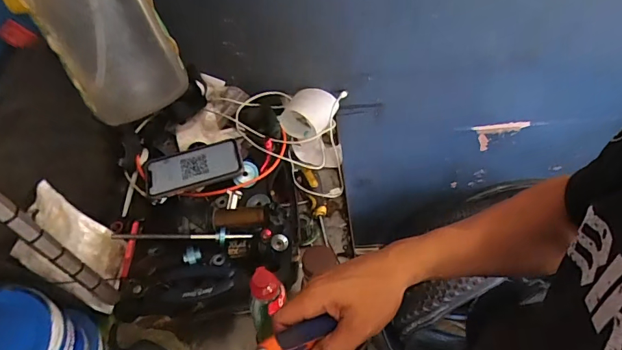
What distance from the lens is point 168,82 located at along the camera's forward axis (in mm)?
233

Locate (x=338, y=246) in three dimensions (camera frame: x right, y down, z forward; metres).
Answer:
(0.044, 0.113, 0.659)

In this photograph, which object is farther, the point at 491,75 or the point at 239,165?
the point at 491,75

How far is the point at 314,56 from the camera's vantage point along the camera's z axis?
77.3cm

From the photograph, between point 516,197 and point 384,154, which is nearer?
point 516,197

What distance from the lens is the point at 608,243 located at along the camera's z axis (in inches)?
10.02

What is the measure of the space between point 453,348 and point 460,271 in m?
1.020

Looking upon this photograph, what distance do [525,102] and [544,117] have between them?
0.078 metres

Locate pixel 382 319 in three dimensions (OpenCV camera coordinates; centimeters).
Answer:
(6.3, 12.9, 37.1)

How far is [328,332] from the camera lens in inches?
14.97

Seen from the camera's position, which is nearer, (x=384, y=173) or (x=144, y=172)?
(x=144, y=172)

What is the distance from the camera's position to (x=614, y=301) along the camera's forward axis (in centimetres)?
23.5

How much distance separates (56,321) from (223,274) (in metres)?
0.199

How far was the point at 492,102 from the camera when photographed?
929mm

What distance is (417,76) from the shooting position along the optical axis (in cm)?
84.6

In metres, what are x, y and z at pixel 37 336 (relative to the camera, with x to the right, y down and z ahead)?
(-0.259, 0.153, 0.401)

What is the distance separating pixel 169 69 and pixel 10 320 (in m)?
0.330

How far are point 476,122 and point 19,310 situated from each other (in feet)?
2.935

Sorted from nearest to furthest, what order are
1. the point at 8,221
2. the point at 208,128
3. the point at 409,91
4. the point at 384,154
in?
the point at 8,221 → the point at 208,128 → the point at 409,91 → the point at 384,154

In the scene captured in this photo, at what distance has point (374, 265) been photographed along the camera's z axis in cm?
38.2

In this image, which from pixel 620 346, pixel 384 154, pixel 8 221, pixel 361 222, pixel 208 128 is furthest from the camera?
pixel 361 222

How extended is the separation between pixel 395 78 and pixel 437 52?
94 millimetres

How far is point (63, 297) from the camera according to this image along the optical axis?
483 millimetres
